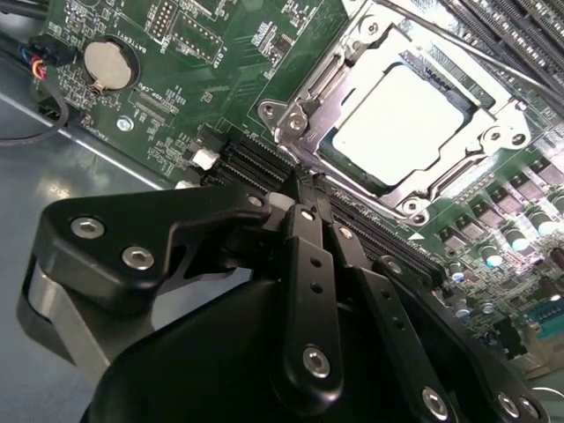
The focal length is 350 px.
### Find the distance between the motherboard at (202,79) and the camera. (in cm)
Roughly 15.0 cm

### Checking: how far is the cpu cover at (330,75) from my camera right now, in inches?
Roughly 5.4 in

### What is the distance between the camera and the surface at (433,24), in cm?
Roughly 12.7 cm

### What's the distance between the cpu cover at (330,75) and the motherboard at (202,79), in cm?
Roughly 5.5 cm

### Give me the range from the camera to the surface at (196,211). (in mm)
Roughly 93 mm

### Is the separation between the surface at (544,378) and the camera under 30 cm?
Yes

